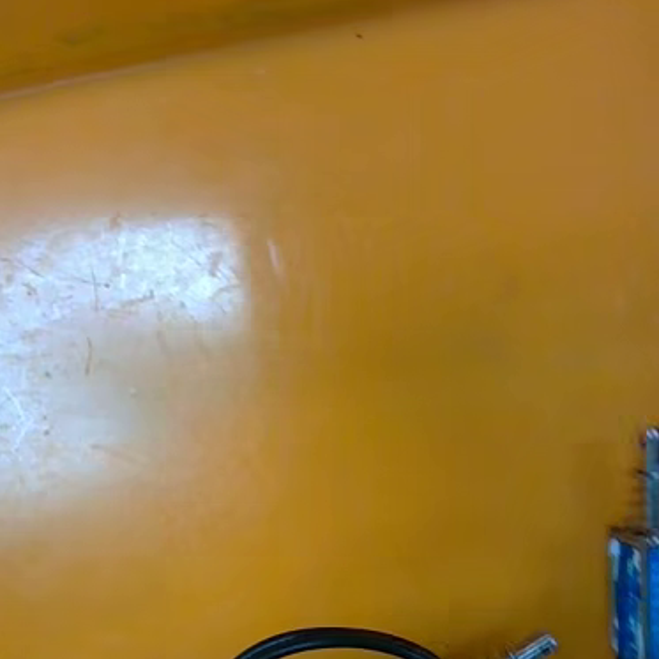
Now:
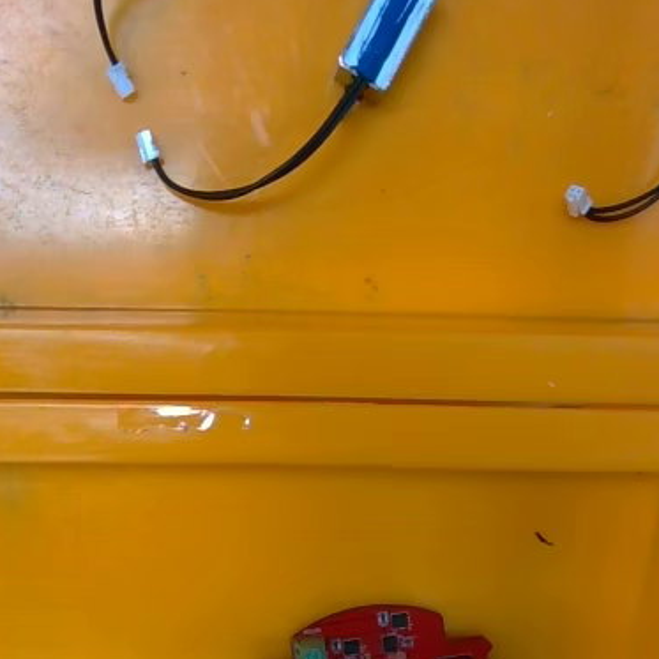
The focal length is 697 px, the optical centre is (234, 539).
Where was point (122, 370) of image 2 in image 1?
out of view
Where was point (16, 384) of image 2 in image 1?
out of view
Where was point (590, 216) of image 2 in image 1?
out of view
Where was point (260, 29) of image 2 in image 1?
out of view
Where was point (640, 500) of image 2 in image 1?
out of view
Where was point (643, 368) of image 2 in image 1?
out of view
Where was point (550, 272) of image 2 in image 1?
out of view
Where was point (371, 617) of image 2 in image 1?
out of view
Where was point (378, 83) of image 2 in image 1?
out of view
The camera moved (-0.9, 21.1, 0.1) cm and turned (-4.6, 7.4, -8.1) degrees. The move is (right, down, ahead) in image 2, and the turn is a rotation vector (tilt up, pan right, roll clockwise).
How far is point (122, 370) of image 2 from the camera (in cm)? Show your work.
In image 1: out of view, so can't triangulate
Depth: about 15.9 cm
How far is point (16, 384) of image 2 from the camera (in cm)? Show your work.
In image 1: out of view, so can't triangulate
Depth: about 16.0 cm
